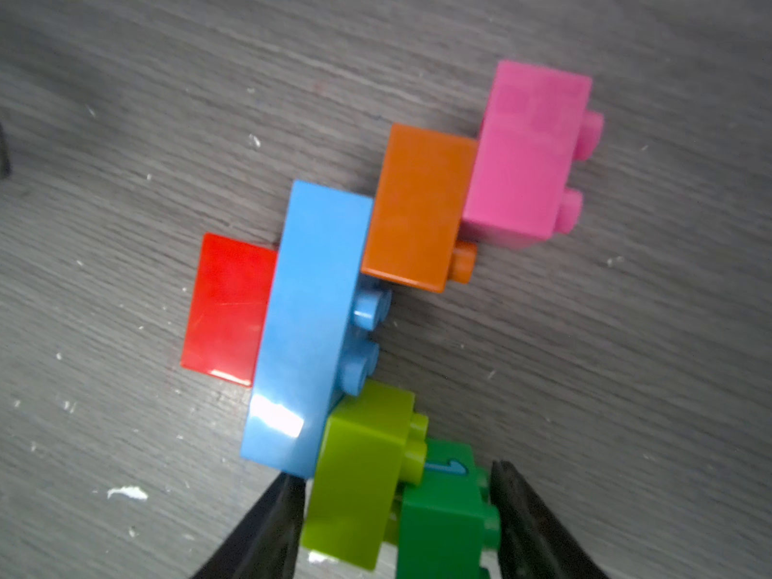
To aim the arm at the pink brick, jog it 2.5 cm to the right and 8.6 cm up.
Along the gripper's pointing direction, the pink brick lies ahead of the fingertips by 0.8 cm.
